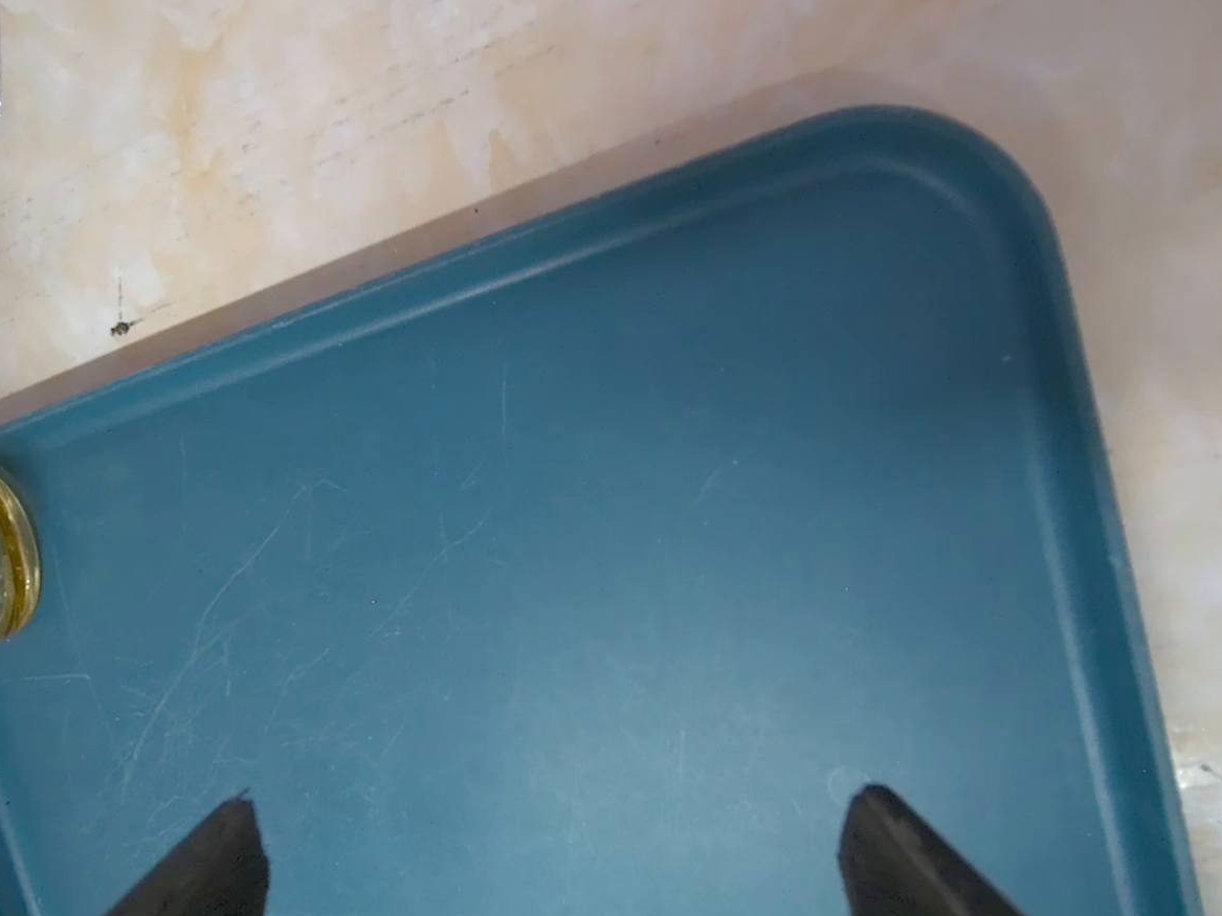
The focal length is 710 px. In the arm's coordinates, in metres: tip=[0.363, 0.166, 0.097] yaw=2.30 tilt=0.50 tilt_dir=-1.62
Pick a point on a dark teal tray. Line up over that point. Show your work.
Dark teal tray: pixel (613, 540)
Going straight down, the gripper lands at: (686, 619)
Error right in the image ≈ -0.019 m
Error up in the image ≈ 0.017 m
Image right, in the arm's axes = (cos(yaw), sin(yaw)) = (cos(2.30), sin(2.30)) = (-0.666, 0.746)
Image up, in the arm's axes = (-sin(yaw), cos(yaw)) = (-0.746, -0.666)
Move = error right · image right + error up · image up = -0.019 · (-0.666, 0.746) + 0.017 · (-0.746, -0.666) = (0.000, -0.025) m
New position = tip + move = (0.363, 0.166) + (0.000, -0.025) = (0.363, 0.141) m
Length of the move = √(0.000² + (-0.025)²) = 0.025 m
Already lined up (within 0.02 m)? 0.025 ≥ 0.02, so no
